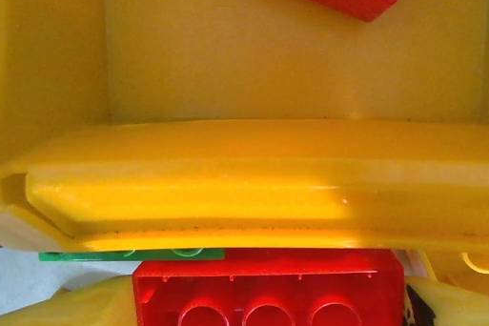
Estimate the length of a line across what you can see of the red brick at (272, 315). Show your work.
Physical size ≈ 6.1 cm
Edge pixels: (138, 315), (402, 315)
Apparent size = 402 - 138 = 264 px
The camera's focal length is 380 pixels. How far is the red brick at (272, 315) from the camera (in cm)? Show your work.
Depth = focal length × physical size / apparent size = 380 × 6.1 / 264 = 8.8 cm
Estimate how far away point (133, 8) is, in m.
0.10
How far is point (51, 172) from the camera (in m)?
0.07
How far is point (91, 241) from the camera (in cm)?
7.7
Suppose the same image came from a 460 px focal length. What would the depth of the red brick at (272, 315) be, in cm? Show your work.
Depth = focal length × physical size / apparent size = 460 × 6.1 / 264 = 10.6 cm
